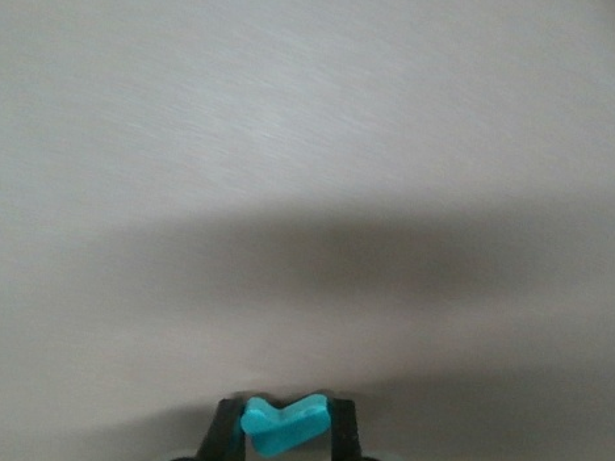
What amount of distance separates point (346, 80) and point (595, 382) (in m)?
0.121

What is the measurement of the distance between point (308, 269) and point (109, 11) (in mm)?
96

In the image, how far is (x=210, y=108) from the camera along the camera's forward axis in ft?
0.499

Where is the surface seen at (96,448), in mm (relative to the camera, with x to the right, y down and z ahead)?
(-69, 71, 165)

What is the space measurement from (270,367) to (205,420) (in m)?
0.028

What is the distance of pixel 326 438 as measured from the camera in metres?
0.160

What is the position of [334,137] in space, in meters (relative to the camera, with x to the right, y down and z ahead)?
(0.008, -0.028, 0.152)

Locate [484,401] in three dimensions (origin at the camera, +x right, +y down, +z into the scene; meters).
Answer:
(0.056, 0.054, 0.158)

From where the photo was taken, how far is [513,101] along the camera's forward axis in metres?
0.148

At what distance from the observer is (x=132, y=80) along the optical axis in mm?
152

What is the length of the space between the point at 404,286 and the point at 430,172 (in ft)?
0.116

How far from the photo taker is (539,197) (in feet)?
0.495

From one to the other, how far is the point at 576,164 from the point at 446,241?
4.4 cm

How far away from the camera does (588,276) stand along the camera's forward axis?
153 mm

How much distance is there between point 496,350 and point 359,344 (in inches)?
1.67

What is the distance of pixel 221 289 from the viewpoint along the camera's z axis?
0.158 m

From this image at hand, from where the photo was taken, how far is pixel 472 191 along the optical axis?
0.152 meters

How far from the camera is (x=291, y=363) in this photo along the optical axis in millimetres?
159
